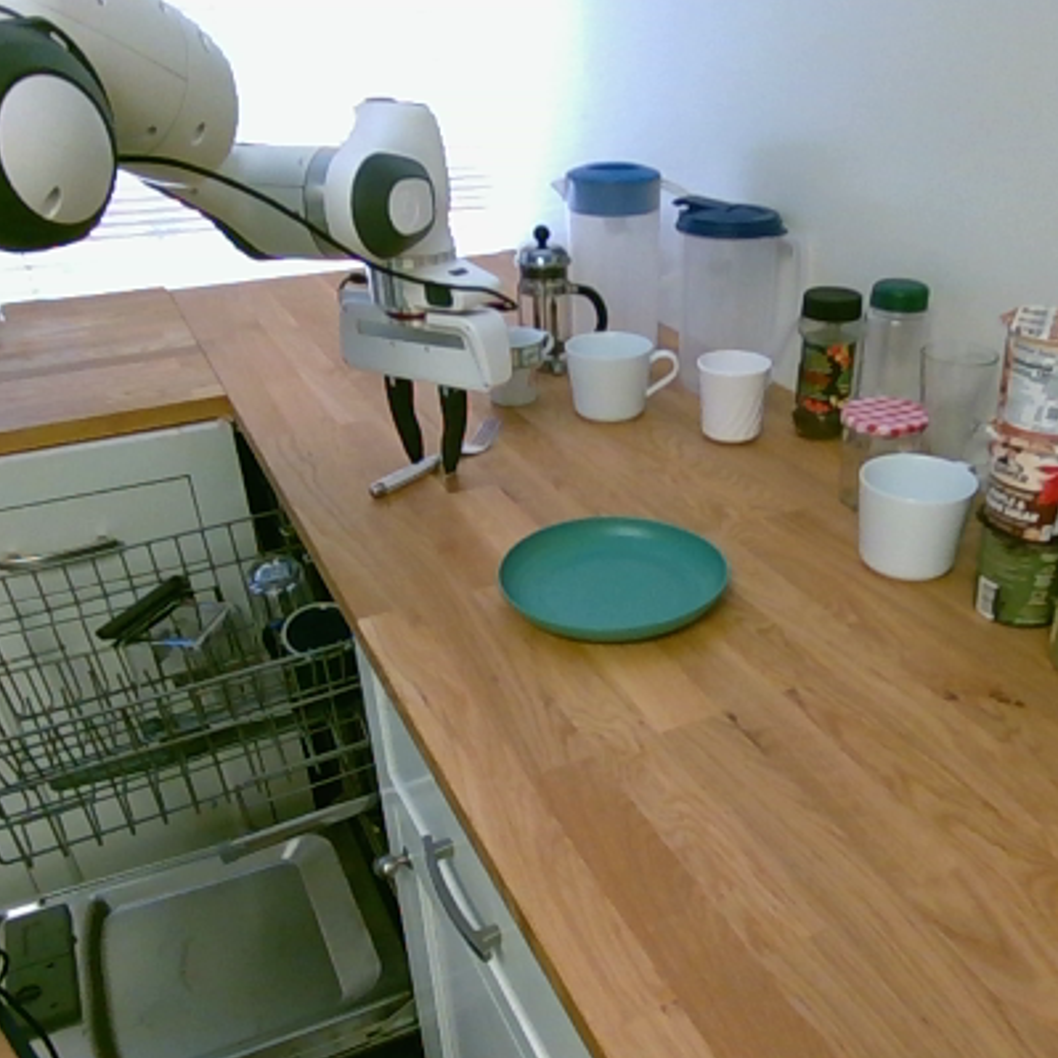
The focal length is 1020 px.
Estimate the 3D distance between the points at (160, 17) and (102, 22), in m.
0.047
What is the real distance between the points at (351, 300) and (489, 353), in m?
0.177
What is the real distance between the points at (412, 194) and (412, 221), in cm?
2.1
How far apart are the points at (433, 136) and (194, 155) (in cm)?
31.1
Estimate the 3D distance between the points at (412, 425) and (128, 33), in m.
0.525
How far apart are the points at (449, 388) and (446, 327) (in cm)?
6.6
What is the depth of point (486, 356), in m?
0.973
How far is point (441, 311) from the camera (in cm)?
96.8
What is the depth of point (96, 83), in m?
0.525
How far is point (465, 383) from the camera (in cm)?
100.1
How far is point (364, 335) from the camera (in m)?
1.049
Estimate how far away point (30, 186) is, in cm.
49.6
